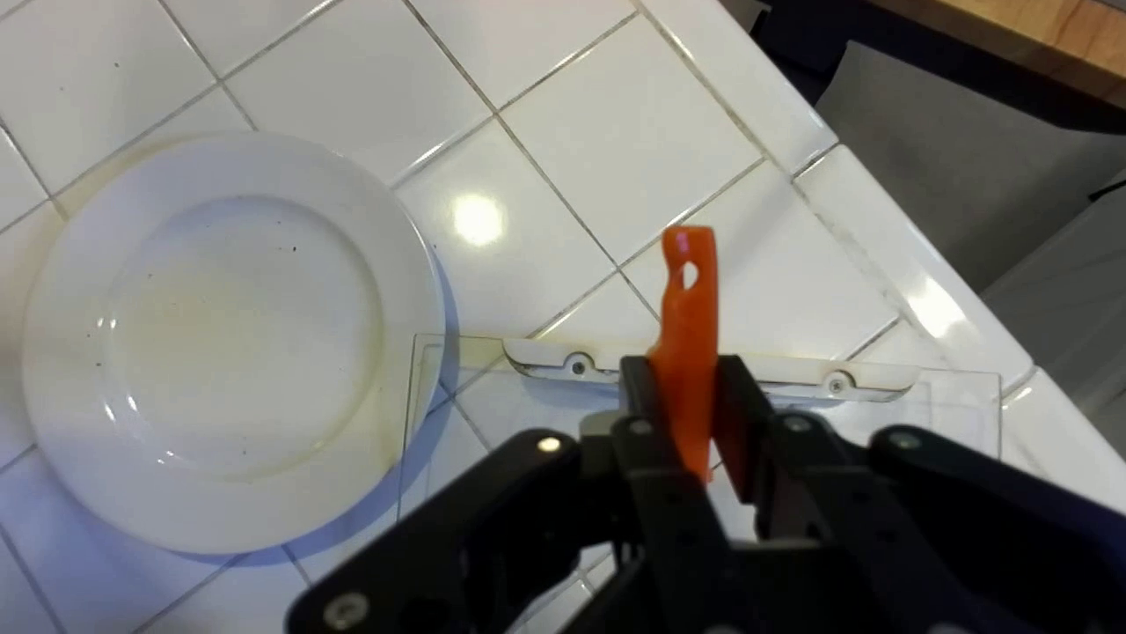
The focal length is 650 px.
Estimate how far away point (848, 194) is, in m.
0.351
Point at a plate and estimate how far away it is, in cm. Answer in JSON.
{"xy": [236, 293], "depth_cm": 33.7}
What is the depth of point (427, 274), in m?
0.328
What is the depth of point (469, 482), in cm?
11.0
